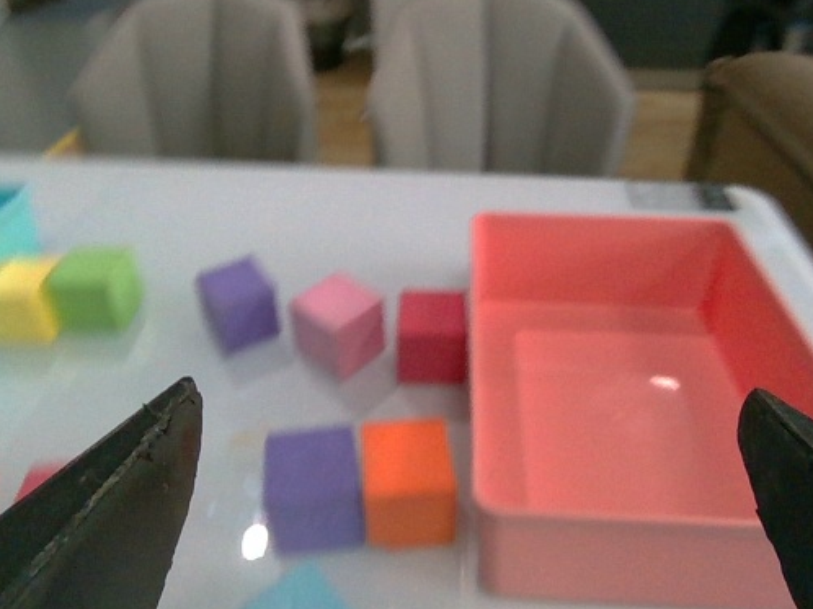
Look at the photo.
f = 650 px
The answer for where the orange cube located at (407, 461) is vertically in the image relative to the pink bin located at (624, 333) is down.
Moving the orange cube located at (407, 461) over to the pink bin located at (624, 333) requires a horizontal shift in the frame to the right.
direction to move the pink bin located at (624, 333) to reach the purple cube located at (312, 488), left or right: left
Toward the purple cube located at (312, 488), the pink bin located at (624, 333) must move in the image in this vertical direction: down.
